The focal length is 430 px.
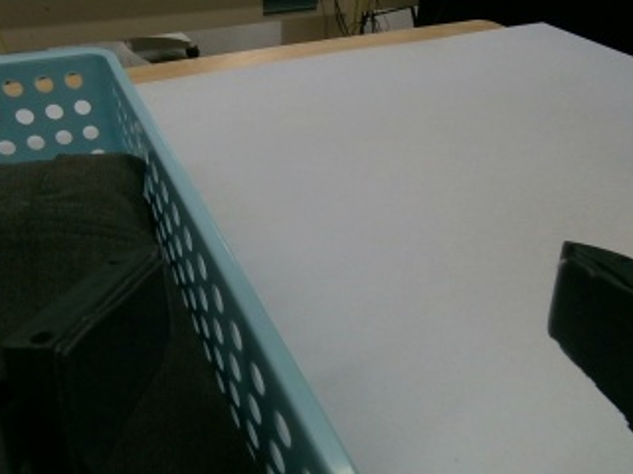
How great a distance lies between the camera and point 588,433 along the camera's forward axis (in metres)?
0.181

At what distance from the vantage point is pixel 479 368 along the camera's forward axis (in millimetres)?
201

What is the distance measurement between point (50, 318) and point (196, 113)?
326 millimetres

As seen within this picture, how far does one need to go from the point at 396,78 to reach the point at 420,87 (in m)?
0.030

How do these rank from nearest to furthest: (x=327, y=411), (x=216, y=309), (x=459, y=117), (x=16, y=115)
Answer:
(x=216, y=309) → (x=327, y=411) → (x=16, y=115) → (x=459, y=117)

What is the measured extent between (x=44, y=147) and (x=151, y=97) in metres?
0.151

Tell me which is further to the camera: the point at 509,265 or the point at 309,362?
the point at 509,265

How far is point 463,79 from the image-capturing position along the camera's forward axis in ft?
1.475

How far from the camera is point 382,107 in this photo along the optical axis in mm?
391

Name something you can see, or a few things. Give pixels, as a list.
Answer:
- basket wall (220, 326)
- dark cloth (14, 226)

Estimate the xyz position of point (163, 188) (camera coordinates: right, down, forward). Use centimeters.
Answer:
(-6.1, -1.9, 16.9)

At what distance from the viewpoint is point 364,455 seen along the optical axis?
0.556 ft

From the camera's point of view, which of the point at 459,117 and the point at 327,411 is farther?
the point at 459,117

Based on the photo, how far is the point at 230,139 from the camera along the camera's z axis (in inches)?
13.24

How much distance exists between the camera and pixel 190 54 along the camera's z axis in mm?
1986

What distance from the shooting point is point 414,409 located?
0.604ft

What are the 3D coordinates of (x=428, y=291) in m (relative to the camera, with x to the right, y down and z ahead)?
(0.060, 0.029, 0.233)

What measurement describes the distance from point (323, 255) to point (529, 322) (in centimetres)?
11.4
